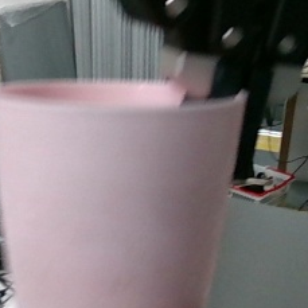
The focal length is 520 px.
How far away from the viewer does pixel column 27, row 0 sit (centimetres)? Roughly 236.5 centimetres.
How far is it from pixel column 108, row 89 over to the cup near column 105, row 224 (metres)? ~0.065 metres
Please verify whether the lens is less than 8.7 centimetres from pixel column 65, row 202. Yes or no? no
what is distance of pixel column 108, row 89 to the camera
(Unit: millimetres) Roughly 183 millimetres.
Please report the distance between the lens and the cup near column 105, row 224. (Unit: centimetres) It's about 13.2 centimetres away.
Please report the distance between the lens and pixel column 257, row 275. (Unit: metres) 1.008 metres, roughly.
